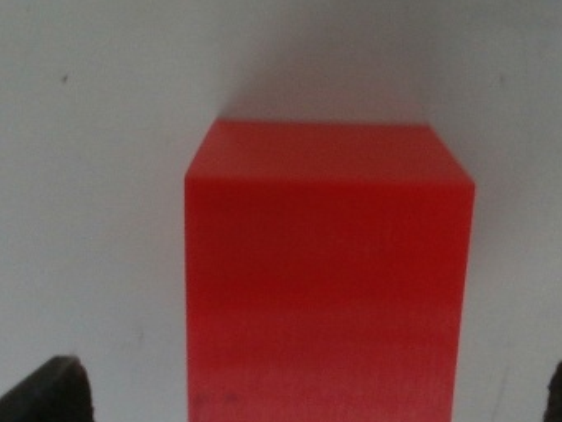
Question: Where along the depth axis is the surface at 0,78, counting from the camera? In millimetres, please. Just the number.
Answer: 169

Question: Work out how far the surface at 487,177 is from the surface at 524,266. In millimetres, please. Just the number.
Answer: 24

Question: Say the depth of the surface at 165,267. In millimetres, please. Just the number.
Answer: 182

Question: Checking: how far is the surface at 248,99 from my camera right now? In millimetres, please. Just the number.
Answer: 170

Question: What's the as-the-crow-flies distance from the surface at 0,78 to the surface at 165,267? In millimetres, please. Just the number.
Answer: 58

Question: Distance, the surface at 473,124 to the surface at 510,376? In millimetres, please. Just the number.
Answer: 65

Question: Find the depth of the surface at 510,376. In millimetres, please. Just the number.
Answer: 188

